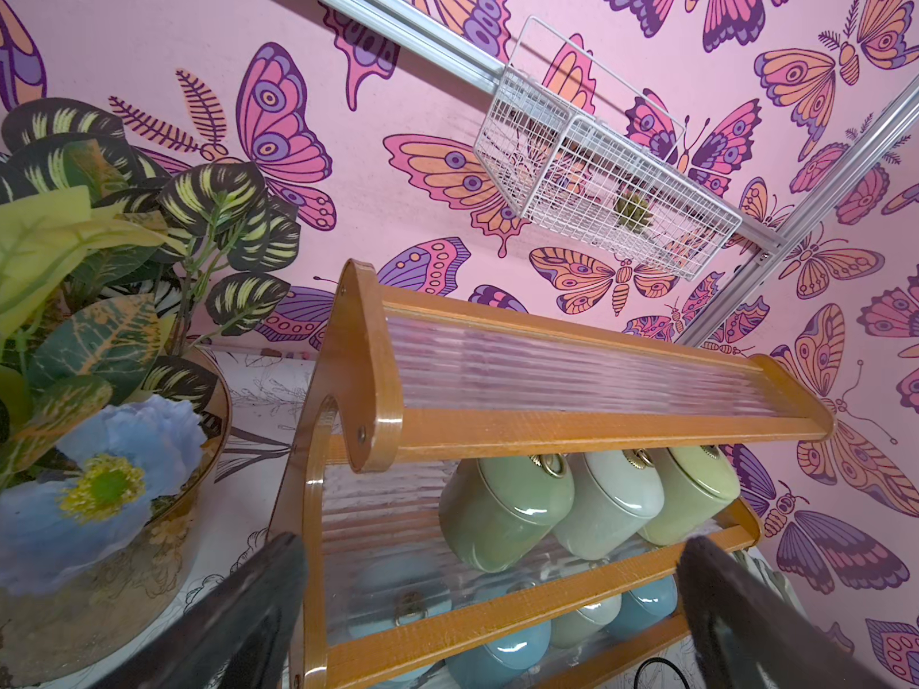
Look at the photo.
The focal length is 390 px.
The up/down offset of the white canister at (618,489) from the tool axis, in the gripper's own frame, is 5.2 in down.
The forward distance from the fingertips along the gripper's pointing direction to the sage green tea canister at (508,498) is 4.2 in.
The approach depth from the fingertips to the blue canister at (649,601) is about 6.9 in.
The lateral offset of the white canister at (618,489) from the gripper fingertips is 3.6 in to the right.
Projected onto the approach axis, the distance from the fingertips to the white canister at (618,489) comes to 5.6 in.
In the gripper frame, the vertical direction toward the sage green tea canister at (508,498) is down.
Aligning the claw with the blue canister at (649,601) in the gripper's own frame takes 6.2 in to the right and 12.4 in down.
